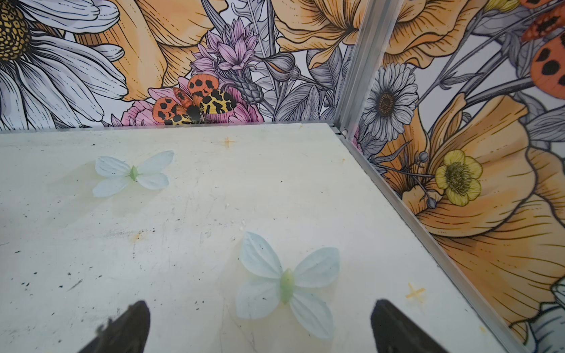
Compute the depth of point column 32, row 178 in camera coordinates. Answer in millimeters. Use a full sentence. The z-distance from the camera to point column 32, row 178 is 257 millimeters.
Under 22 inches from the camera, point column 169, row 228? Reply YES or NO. YES.
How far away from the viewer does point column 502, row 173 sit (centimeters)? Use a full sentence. Seen from the camera, point column 502, row 173 lies at a depth of 26.6 centimeters.
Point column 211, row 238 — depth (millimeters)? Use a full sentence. From the lens, point column 211, row 238 is about 236 millimeters away.
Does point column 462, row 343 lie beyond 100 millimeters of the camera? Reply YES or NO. YES.
